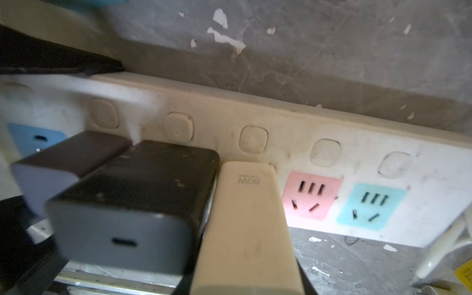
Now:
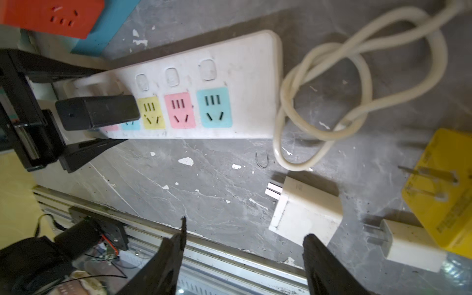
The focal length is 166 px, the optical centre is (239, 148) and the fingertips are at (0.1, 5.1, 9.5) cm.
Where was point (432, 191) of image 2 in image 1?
out of view
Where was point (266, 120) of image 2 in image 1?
[428, 233]
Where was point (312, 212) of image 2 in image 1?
out of view
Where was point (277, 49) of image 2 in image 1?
out of view
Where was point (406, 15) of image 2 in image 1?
out of view
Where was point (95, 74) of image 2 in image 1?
[109, 77]
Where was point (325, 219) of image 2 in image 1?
out of view
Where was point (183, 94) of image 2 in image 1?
[330, 179]
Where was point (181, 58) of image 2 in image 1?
[363, 137]
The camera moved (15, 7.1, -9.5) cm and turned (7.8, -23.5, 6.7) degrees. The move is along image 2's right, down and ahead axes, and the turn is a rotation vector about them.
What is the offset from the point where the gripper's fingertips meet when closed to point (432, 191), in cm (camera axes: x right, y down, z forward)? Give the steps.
Same point in image 1: out of view, so can't triangulate
Depth by eye: about 11.5 cm
Right of the camera: about 13.4 cm
Down from the camera: about 2.8 cm
From the fingertips = (right, down, depth) - fingertips = (13.4, 2.8, 11.5) - (0.1, 5.1, 9.5) = (13.3, -2.3, 2.0) cm
Between the fingers? no
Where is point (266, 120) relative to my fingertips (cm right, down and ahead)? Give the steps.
Same point in image 1: (428, 233)
Lens distortion: small
Corrected for the turn = (428, 233) rotated by (-7.8, 23.5, -6.7) degrees = (878, 342)
Parallax in x = 878 - 266 = 612 px
Pixels from centre = 878 - 239 = 639 px
Depth = (focal length * move right - pixels from centre * move ahead) / parallax = (166 * 15 - 639 * (-9.5)) / 612 = (2490 - (-6070.5)) / 612 = 8560.5 / 612 = 14.0 cm
Right of the camera: about 2.2 cm
Down from the camera: about -2.2 cm
From the fingertips = (right, down, depth) - fingertips = (2.2, -2.2, 14.0) - (0.1, 5.1, 9.5) = (2.1, -7.3, 4.5) cm
Between the fingers? no
